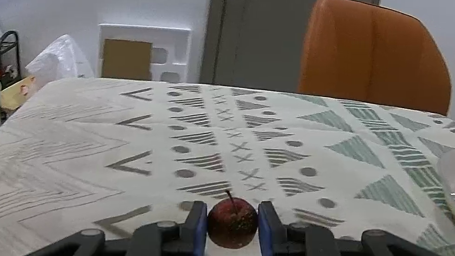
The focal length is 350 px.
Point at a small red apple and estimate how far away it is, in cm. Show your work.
Position in the image: (233, 219)
Edges: (210, 211), (253, 235)
Apparent size = √((253 − 210)² + (235 − 211)²) = 49 px
Actual size ≈ 2.0 cm
Depth = focal length × actual size ÷ apparent size = 350 × 2.0 ÷ 49 = 14.3 cm
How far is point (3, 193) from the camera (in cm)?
24.2
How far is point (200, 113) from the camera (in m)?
0.43
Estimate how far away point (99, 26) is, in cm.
156.7
